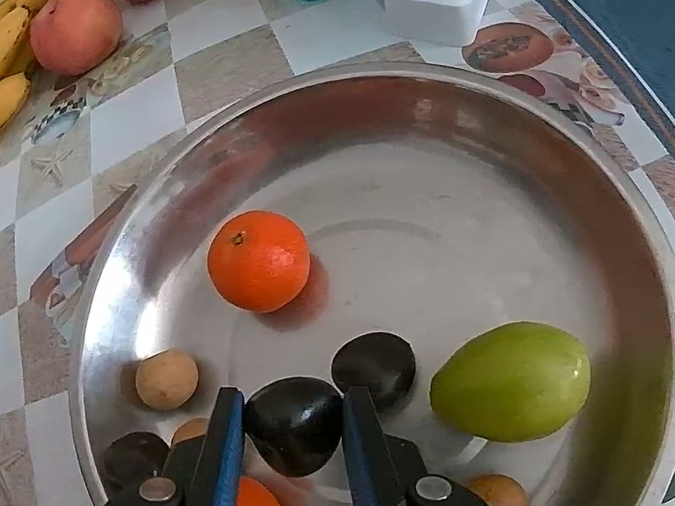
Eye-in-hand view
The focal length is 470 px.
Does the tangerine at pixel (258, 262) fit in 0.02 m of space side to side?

No.

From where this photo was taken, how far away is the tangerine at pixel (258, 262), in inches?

Its depth is about 6.7 in.

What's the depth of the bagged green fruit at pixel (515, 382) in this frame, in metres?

The camera is 0.127 m from the bagged green fruit at pixel (515, 382).

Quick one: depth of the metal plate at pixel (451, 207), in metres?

Its depth is about 0.185 m.

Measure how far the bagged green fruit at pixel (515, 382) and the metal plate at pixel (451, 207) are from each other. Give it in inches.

My estimate is 3.3 in.

